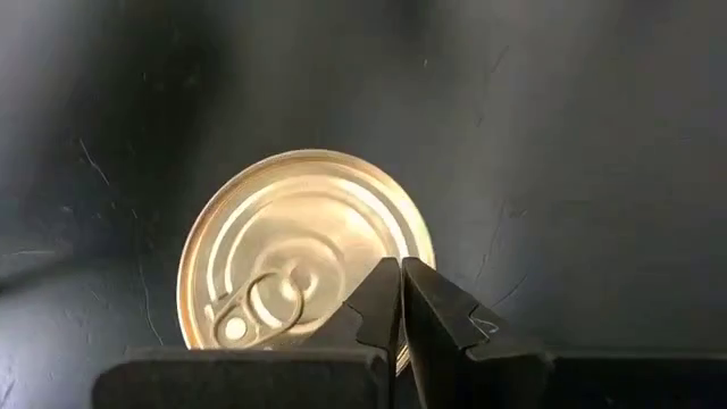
1. Next: point <211, 258> or point <553, 373>, which is closer to the camera?
Point <553, 373> is nearer.
2. depth from camera for point <525, 100>
Roughly 17.2 centimetres.
3. depth of point <364, 216>
Close to 12.9 centimetres.
4. Report the point-to-point distance between point <503, 19> and point <211, 258>.
About 17.7 centimetres.
5. Is it more than 10 centimetres from the camera to point <5, 217>?
Yes
6. Could you estimate how far point <503, 19> is from the camera?
It's roughly 18.5 centimetres from the lens.
7. If I'm looking through this camera, how far away is point <209, 117>?
About 19.1 centimetres.
